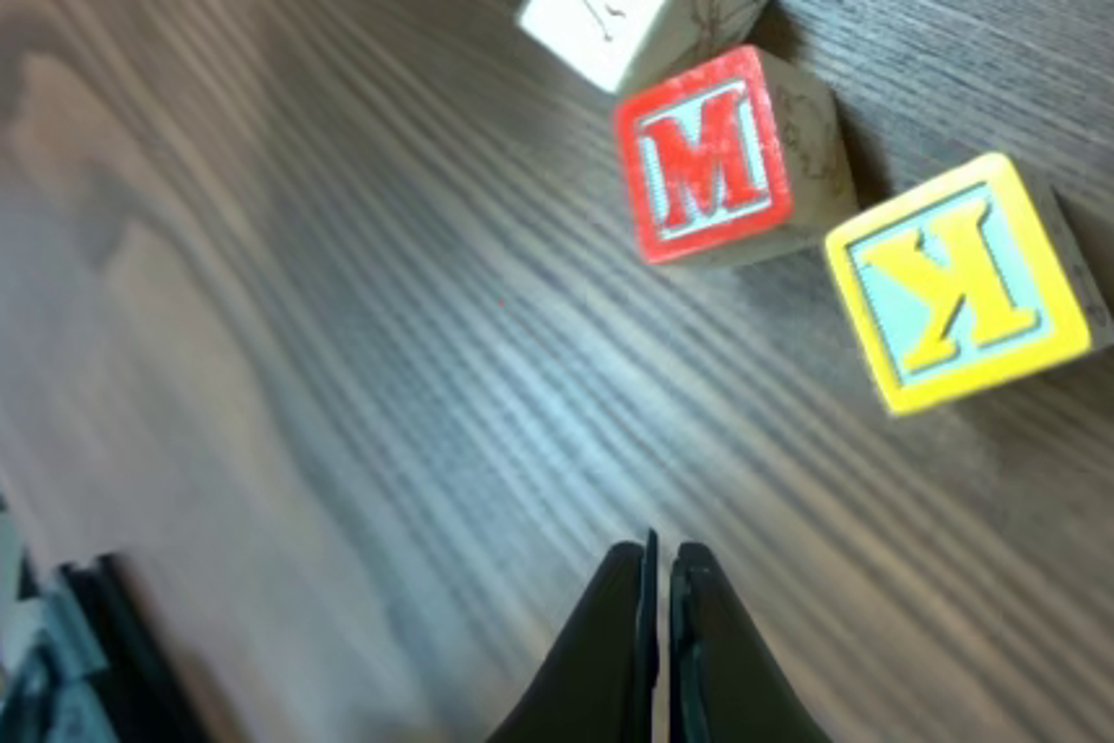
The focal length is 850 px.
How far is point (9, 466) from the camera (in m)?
0.376
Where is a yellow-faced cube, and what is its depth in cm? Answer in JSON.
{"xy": [972, 302], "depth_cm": 11.6}
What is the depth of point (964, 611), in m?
0.144
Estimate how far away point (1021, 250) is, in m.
0.113
